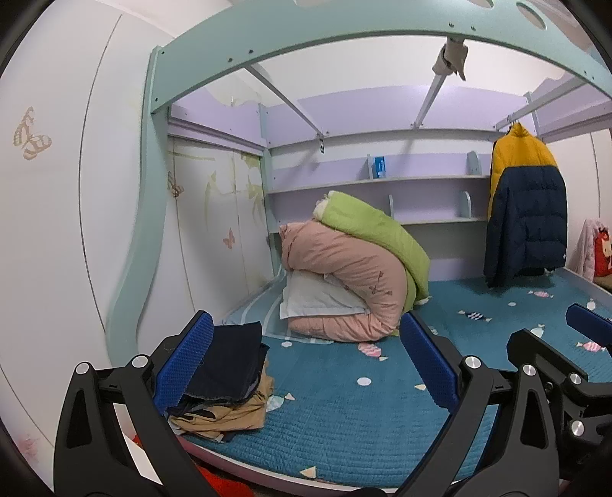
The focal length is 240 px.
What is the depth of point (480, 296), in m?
0.975
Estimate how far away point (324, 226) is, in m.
0.929
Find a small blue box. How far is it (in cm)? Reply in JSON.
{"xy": [378, 167], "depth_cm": 120.1}
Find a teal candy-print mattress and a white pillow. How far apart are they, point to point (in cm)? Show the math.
Teal candy-print mattress: at (344, 416), depth ≈ 48.9 cm
White pillow: at (317, 298), depth ≈ 89.1 cm
Gap in the image plane ≈ 24.9 cm
Depth gap = 89.1 − 48.9 = 40.2 cm
Straight-line distance = √(gap in the image plane² + depth gap²) = √(24.9² + 40.2²) = 47.3 cm
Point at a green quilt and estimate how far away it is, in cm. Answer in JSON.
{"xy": [375, 233], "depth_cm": 92.1}
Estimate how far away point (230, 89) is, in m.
1.020
